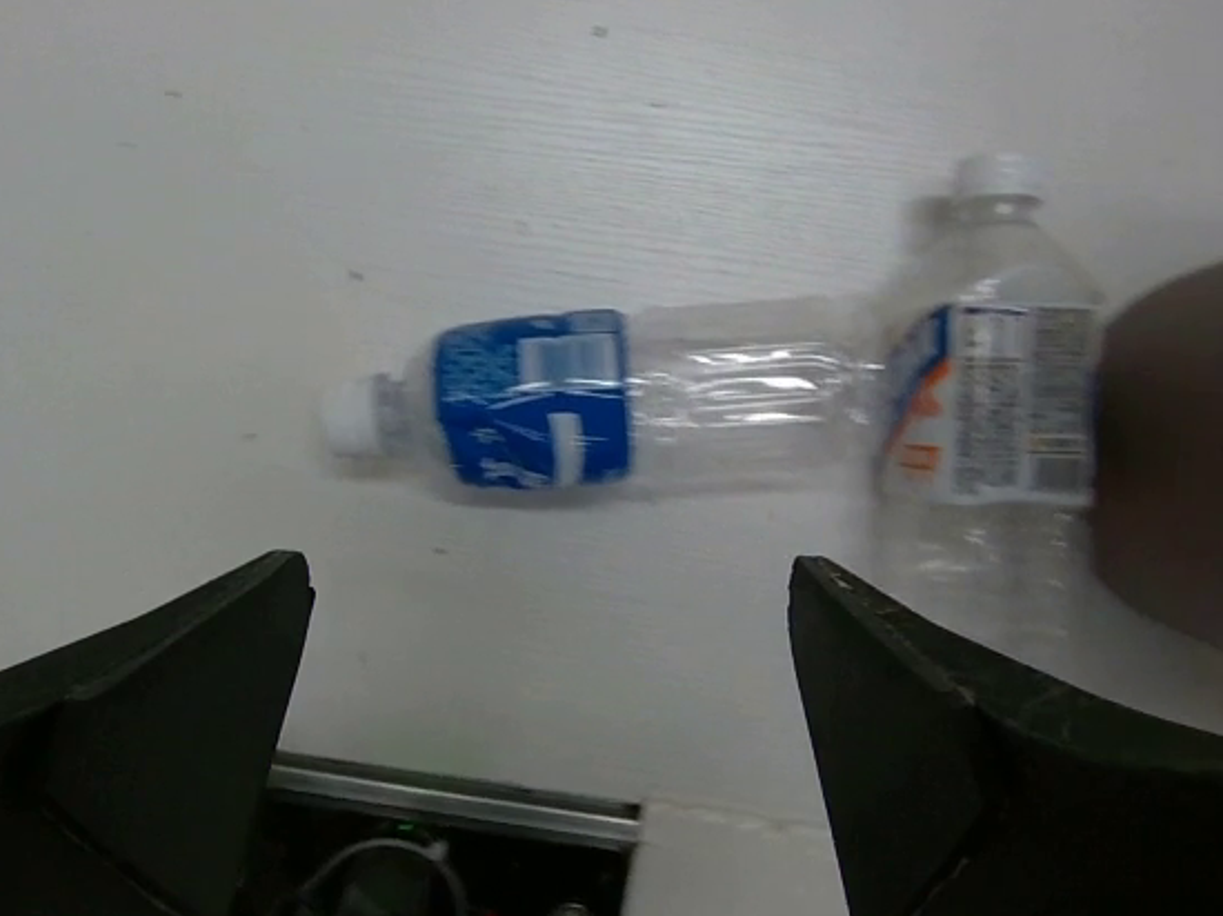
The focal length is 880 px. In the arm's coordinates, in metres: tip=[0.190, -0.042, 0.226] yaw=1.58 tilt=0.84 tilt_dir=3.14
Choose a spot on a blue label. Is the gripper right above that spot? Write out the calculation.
Blue label: at (530, 390)
Going straight down, the gripper lands at: (561, 496)
Gap right in the image ≈ -0.010 m
Gap up in the image ≈ 0.041 m
Image right, in the arm's axes = (cos(yaw), sin(yaw)) = (cos(1.58), sin(1.58)) = (-0.009, 1.000)
Image up, in the arm's axes = (-sin(yaw), cos(yaw)) = (-1.000, -0.009)
Move = gap right × image right + gap up × image up = -0.010 × (-0.009, 1.000) + 0.041 × (-1.000, -0.009) = (-0.041, -0.010) m
New position = tip + move = (0.190, -0.042) + (-0.041, -0.010) = (0.149, -0.052) m
Distance to move = √((-0.041)² + (-0.010)²) = 0.042 m
Lined up (within 0.02 m)? 0.042 ≥ 0.02, so no
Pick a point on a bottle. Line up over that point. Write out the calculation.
Bottle: at (983, 470)
Going straight down, the gripper lands at: (561, 496)
Gap right in the image ≈ 0.150 m
Gap up in the image ≈ 0.014 m
Image right, in the arm's axes = (cos(yaw), sin(yaw)) = (cos(1.58), sin(1.58)) = (-0.009, 1.000)
Image up, in the arm's axes = (-sin(yaw), cos(yaw)) = (-1.000, -0.009)
Move = gap right × image right + gap up × image up = 0.150 × (-0.009, 1.000) + 0.014 × (-1.000, -0.009) = (-0.015, 0.150) m
New position = tip + move = (0.190, -0.042) + (-0.015, 0.150) = (0.175, 0.108) m
Distance to move = √((-0.015)² + 0.150²) = 0.151 m
Lined up before the move (within 0.02 m)? 0.151 ≥ 0.02, so no
